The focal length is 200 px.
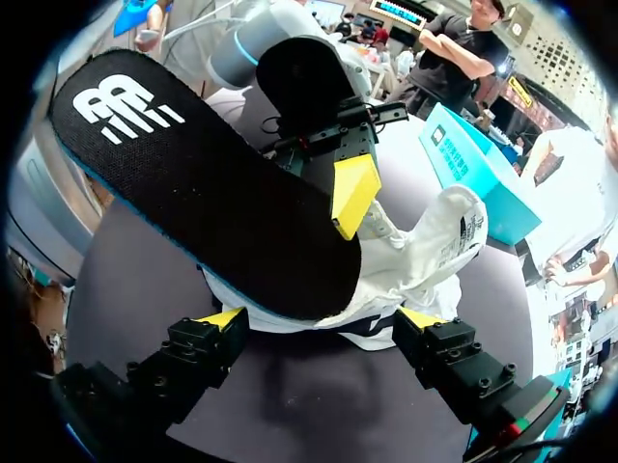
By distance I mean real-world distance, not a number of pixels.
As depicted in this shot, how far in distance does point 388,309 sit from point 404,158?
410mm

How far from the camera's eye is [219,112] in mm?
371

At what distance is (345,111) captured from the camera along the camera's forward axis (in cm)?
12.7

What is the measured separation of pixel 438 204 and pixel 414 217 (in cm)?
20.9

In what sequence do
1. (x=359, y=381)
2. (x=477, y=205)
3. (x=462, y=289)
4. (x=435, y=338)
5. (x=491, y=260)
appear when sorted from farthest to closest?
1. (x=491, y=260)
2. (x=462, y=289)
3. (x=359, y=381)
4. (x=477, y=205)
5. (x=435, y=338)

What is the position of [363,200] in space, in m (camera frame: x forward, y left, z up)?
(0.104, -0.022, 0.019)

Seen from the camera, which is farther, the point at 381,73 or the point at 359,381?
the point at 381,73

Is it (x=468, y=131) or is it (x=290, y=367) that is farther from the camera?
(x=468, y=131)

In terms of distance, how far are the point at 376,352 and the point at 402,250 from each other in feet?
0.421

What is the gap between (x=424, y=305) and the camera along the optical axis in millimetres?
155

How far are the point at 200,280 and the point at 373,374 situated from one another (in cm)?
22.1

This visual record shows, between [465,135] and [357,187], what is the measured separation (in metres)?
0.441

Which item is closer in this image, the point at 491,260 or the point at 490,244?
the point at 491,260

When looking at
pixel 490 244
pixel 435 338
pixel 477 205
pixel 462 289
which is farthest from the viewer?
pixel 490 244

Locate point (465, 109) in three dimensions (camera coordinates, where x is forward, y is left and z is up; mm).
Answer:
(2335, -2491, 2221)

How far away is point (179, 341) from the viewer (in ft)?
0.182

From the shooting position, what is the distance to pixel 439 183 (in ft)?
1.403

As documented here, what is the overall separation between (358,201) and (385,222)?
0.055 m

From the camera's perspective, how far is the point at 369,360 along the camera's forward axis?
0.194 metres

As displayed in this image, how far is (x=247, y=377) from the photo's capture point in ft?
0.515

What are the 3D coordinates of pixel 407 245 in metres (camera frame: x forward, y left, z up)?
(0.159, -0.071, -0.007)

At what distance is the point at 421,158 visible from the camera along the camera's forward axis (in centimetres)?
46.9

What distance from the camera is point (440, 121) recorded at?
0.429 metres
